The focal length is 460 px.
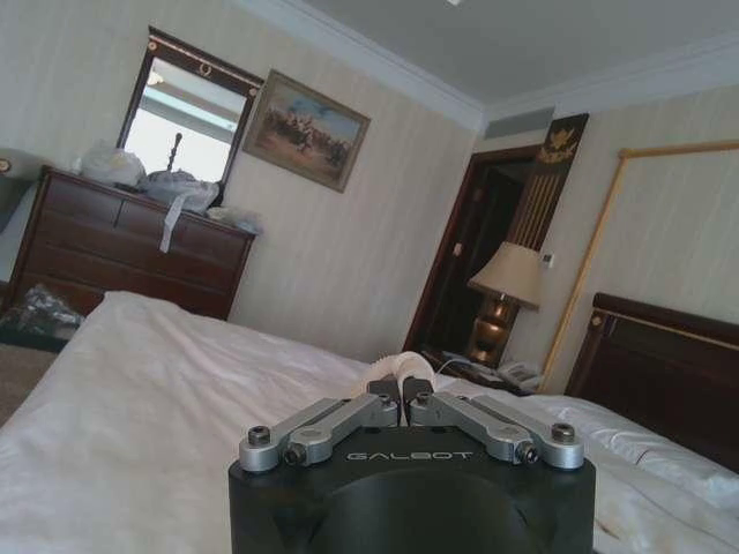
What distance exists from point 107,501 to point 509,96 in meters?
3.721

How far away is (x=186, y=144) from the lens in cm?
304.6

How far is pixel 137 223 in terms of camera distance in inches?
103.15

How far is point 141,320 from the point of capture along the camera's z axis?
3.826ft

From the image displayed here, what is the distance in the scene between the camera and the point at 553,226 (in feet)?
9.238

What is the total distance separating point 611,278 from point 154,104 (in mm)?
2945

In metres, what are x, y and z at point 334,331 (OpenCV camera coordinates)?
(-0.309, 0.398, 3.746)

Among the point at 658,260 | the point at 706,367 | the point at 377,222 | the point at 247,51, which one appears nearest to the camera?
the point at 706,367

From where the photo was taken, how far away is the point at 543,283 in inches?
108.63

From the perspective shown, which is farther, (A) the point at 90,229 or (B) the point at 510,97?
(B) the point at 510,97

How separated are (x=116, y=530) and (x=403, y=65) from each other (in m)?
3.664

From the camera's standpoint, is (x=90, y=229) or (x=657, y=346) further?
(x=90, y=229)

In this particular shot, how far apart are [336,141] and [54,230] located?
76.29 inches

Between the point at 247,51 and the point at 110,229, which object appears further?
the point at 247,51

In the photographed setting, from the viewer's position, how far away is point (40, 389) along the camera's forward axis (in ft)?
2.371

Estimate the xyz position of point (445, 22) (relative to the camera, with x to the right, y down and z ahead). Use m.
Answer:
(0.457, -1.631, 2.822)

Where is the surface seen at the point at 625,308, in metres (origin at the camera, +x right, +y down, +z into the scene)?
(1.201, 0.120, 2.146)

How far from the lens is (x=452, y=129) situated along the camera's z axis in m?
3.819

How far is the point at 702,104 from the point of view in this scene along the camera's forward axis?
218.2 cm

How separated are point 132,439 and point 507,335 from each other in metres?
2.391

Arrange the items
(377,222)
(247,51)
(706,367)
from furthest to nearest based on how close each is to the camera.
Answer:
(377,222)
(247,51)
(706,367)

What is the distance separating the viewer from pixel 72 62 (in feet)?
9.076

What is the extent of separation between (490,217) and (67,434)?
3.642 metres
